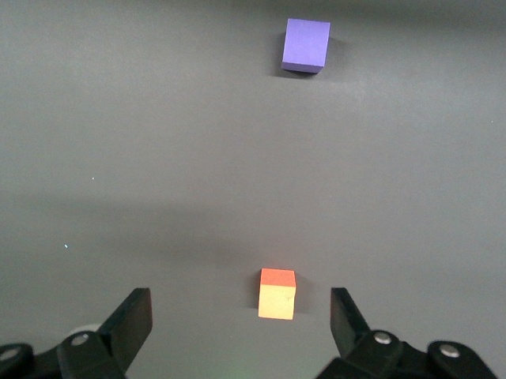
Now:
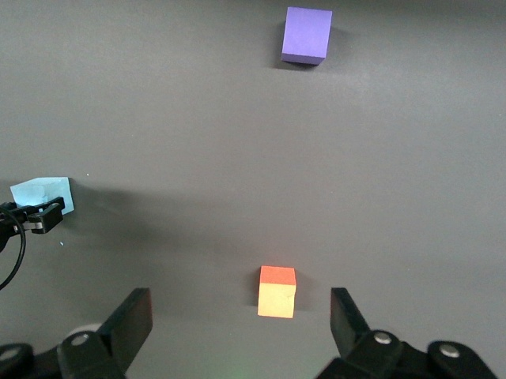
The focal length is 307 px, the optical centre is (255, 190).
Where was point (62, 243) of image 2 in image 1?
[66, 246]
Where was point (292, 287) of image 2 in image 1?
[292, 289]
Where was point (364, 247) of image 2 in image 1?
[363, 250]
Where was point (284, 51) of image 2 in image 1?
[284, 60]
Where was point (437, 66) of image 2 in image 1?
[431, 75]
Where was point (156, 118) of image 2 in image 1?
[161, 123]
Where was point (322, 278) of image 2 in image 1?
[321, 281]
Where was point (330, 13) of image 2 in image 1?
[328, 24]
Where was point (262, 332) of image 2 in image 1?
[262, 334]
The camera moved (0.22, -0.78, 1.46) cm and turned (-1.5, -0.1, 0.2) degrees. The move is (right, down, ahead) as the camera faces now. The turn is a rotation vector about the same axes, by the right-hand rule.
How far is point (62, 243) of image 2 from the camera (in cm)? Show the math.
Match in image 1: (66, 246)
Lens distortion: small
Without the rotation = (66, 246) rotated by (1.5, 0.1, -0.2) degrees = (68, 238)
Parallax in x = 68 - 62 = 6 px, too small to triangulate
Depth ~ 58.0 cm
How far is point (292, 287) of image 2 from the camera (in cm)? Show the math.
Match in image 1: (292, 289)
Lens distortion: small
Without the rotation = (292, 289) rotated by (1.5, 0.1, -0.2) degrees = (293, 280)
Parallax in y = 280 - 287 = -7 px, too small to triangulate
Depth ~ 50.2 cm
